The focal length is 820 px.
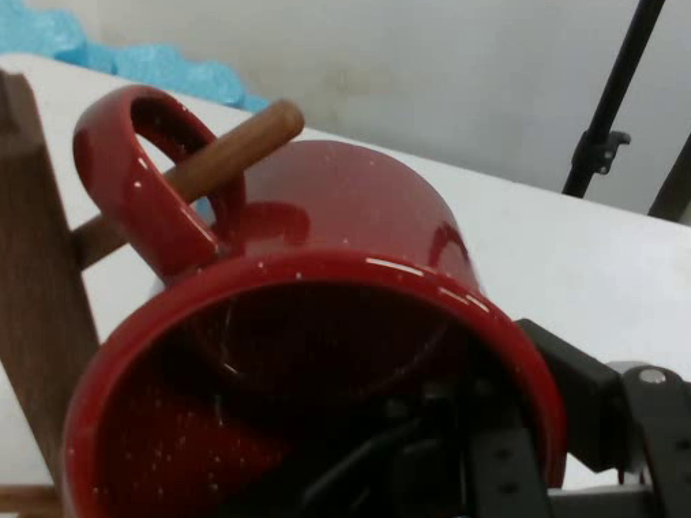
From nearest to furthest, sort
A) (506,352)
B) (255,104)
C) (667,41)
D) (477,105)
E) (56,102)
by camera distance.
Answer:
(506,352)
(56,102)
(255,104)
(667,41)
(477,105)

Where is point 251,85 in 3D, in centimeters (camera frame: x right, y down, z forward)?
(-12.8, -23.8, 113.3)

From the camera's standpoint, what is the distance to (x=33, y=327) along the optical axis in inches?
7.49

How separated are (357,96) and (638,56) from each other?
1.596 ft

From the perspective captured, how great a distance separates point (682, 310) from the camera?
54.2cm

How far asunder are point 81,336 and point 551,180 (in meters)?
1.004

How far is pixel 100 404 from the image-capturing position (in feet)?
0.469

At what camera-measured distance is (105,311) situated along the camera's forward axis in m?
0.494

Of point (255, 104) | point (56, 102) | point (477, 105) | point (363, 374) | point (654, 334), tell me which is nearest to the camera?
point (363, 374)

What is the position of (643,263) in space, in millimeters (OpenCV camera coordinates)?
(207, 3, 569)

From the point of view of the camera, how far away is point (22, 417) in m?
0.449

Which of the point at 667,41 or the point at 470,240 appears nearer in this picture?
the point at 470,240

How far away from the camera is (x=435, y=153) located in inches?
45.10

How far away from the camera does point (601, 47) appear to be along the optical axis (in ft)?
3.173

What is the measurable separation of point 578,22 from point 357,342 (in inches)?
32.58

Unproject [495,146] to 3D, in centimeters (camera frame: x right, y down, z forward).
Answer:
(20.3, -15.3, 111.4)

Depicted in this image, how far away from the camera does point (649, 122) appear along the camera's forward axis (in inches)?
39.98

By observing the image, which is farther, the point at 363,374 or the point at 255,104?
the point at 255,104

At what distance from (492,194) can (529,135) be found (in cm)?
51.0

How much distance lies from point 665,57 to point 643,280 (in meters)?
0.488

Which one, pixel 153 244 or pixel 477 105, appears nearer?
pixel 153 244

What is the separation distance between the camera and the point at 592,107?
1030mm

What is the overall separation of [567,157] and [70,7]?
0.668 meters
